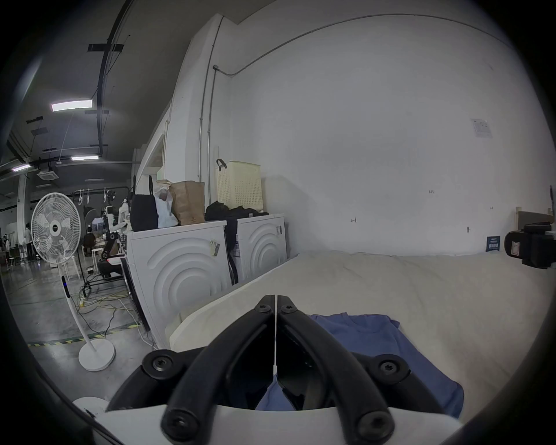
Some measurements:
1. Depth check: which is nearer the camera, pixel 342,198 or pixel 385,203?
It's pixel 385,203.
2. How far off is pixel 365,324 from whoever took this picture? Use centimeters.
Roughly 39.8 cm from the viewpoint.
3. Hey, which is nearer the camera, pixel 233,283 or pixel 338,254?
Pixel 233,283 is closer to the camera.
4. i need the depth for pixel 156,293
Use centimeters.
The camera is 58.6 cm from pixel 156,293.
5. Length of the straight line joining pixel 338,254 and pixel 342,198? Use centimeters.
They're about 45.9 cm apart.
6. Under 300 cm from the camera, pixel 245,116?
yes
